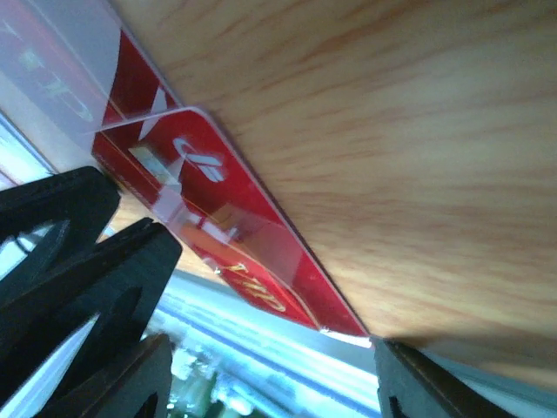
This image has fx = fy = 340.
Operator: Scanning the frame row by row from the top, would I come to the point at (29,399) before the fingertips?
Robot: No.
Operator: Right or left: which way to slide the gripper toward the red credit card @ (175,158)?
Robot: Left for the red credit card @ (175,158).
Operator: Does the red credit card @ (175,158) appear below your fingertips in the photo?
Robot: No.
